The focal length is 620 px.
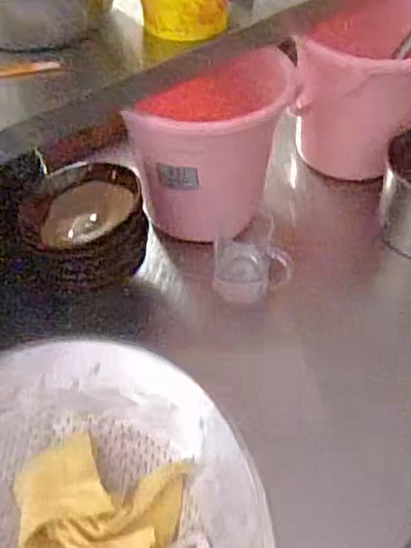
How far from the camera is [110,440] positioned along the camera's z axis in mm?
696

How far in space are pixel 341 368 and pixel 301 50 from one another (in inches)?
18.53

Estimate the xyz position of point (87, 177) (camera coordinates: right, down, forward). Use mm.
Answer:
(-154, -126, 828)

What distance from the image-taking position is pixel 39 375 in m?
0.705

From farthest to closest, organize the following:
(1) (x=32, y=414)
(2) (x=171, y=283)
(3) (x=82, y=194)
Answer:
(2) (x=171, y=283) > (3) (x=82, y=194) > (1) (x=32, y=414)

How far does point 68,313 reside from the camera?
0.832m

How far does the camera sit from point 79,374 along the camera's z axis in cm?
71.6

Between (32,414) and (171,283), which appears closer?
(32,414)

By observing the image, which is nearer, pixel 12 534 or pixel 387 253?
pixel 12 534

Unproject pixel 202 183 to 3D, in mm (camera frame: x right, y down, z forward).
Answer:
(-4, -127, 894)

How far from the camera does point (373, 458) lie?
0.911 meters

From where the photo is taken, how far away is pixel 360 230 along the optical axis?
3.264 ft

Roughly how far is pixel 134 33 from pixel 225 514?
59.3 centimetres

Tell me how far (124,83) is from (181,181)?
14.9cm

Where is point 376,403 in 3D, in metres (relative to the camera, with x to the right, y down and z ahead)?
(0.257, 0.195, 0.927)

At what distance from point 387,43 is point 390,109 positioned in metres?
0.364

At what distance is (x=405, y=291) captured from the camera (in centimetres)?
94.8

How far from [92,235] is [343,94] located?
1.380ft

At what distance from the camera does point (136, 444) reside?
0.689 meters

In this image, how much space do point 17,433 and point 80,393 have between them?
82 millimetres

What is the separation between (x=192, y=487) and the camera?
0.644 metres

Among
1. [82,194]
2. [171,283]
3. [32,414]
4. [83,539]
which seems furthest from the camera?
[171,283]

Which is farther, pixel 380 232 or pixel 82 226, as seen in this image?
pixel 380 232
